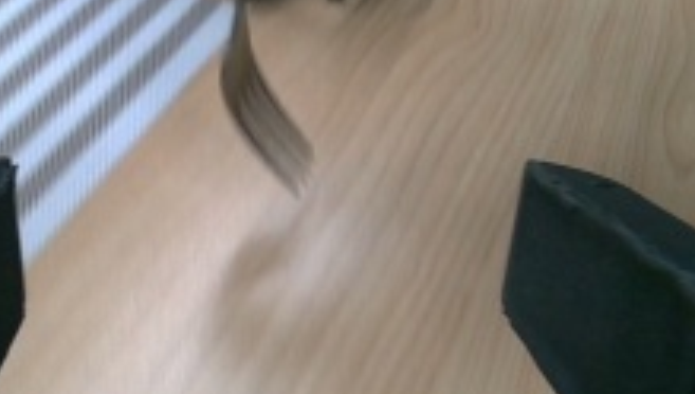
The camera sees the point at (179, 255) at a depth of 23.8 cm.
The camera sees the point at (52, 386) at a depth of 20.3 cm.
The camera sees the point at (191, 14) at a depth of 31.5 cm.
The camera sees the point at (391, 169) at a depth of 27.5 cm.
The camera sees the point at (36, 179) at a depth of 24.8 cm.
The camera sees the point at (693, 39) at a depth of 34.2 cm.
